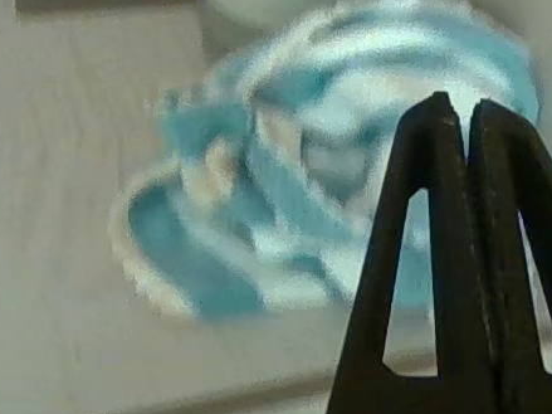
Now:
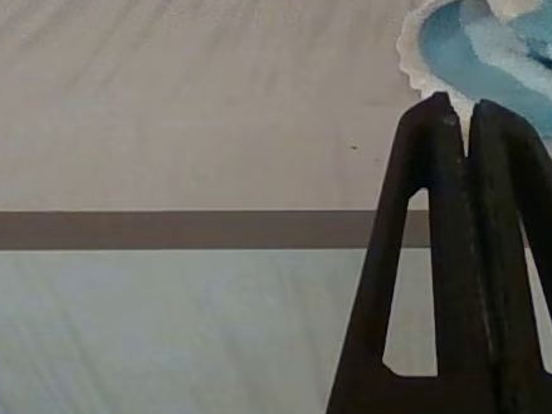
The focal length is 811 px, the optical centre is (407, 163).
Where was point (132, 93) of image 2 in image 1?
out of view
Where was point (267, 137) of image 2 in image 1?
out of view
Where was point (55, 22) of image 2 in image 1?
out of view
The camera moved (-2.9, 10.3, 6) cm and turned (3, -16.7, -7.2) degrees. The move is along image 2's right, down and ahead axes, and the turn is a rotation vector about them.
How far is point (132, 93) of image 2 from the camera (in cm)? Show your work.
In image 1: out of view, so can't triangulate
Depth by eye ≈ 37.6 cm
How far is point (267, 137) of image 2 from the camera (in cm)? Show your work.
In image 1: out of view, so can't triangulate
Depth by eye ≈ 35.1 cm
